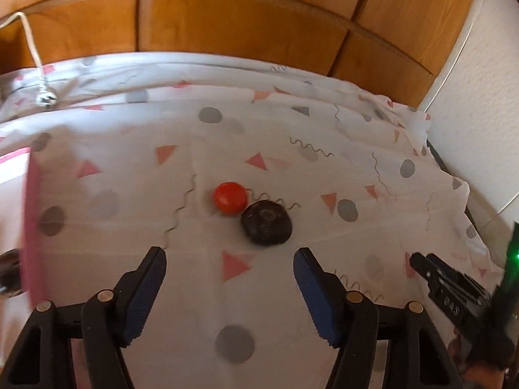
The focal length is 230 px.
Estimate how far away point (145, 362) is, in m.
0.115
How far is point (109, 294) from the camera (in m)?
0.064
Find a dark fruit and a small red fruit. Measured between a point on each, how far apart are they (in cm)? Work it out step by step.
Dark fruit: pixel (267, 225), depth ≈ 18.3 cm
Small red fruit: pixel (230, 196), depth ≈ 19.4 cm
Difference in the image plane ≈ 3.8 cm
Depth difference = 19.4 - 18.3 = 1.1 cm
Straight-line distance = √(difference in the image plane² + depth difference²) = √(3.8² + 1.1²) = 4.0 cm
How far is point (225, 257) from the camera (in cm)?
17.9
